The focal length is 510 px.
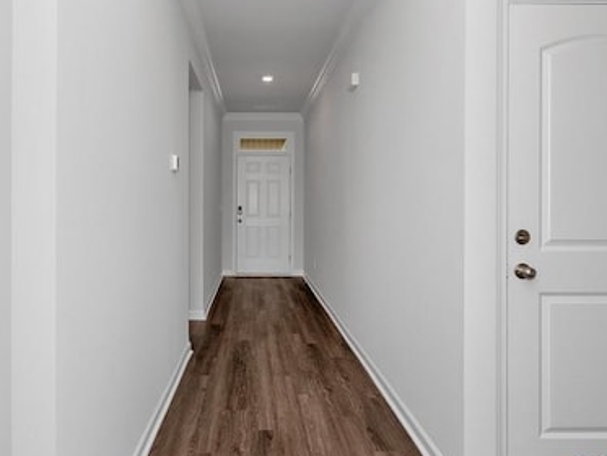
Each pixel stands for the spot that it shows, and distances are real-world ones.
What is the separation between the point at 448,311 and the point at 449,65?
100cm

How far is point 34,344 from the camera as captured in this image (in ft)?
4.12

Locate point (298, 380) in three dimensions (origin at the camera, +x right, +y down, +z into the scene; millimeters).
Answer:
(-42, 998, 3365)

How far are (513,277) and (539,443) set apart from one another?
0.67 m

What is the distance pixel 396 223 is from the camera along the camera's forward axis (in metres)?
2.97

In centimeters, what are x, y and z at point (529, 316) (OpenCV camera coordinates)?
(87, 35, 212)

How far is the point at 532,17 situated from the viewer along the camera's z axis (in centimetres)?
211

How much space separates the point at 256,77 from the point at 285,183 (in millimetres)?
2654

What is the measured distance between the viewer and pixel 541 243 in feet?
6.99

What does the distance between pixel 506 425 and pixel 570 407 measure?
0.26 meters

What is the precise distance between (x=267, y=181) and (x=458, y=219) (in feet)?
20.9

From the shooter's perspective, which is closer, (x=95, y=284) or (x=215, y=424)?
(x=95, y=284)

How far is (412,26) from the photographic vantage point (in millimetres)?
2674

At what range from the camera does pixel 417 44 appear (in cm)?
259

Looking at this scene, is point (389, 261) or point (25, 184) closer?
point (25, 184)

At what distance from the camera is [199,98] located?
4.89m

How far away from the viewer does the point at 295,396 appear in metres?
3.06

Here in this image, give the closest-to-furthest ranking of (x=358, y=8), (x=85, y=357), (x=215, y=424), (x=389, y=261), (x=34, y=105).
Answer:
(x=34, y=105), (x=85, y=357), (x=215, y=424), (x=389, y=261), (x=358, y=8)

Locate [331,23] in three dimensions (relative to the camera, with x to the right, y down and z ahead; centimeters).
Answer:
(21, -163, 419)

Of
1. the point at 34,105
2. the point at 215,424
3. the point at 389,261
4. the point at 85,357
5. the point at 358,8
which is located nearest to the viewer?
the point at 34,105

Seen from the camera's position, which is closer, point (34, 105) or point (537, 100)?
point (34, 105)

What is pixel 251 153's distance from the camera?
27.1 feet

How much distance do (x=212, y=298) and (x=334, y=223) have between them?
5.93 feet
